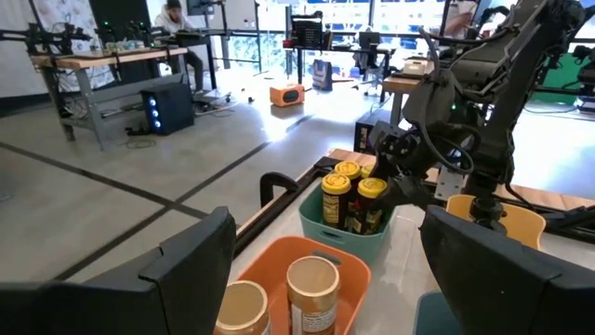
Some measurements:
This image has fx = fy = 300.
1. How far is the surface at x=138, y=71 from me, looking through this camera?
It's about 339.9 cm away.
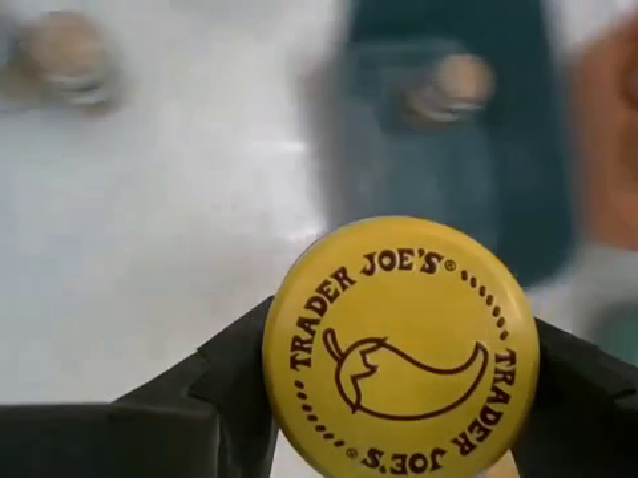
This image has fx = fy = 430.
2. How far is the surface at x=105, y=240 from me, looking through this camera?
It's about 27.8 cm away.
